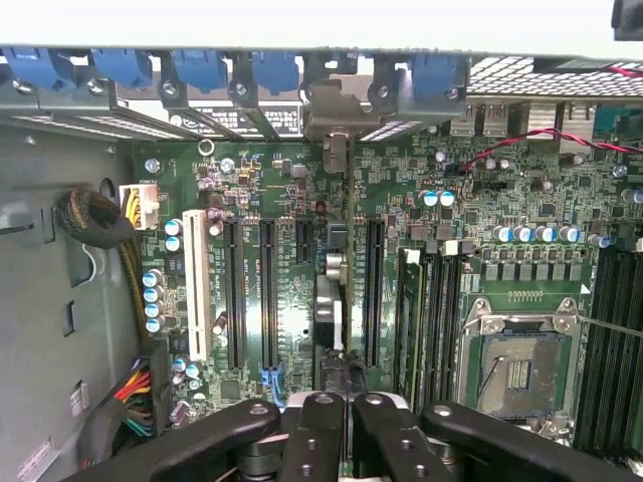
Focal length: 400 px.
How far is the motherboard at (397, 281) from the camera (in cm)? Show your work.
Real span: about 27.2 cm
Endpoints: (144, 270), (594, 290)
Span in pixels = sqrt((594 - 144)^2 + (290 - 270)^2) = 450 px
Distance = focal length * real span / span in pixels = 400 * 27.2 / 450 = 24.2 cm
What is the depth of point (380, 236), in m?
0.22
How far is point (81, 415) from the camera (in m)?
0.18
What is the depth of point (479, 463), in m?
0.09
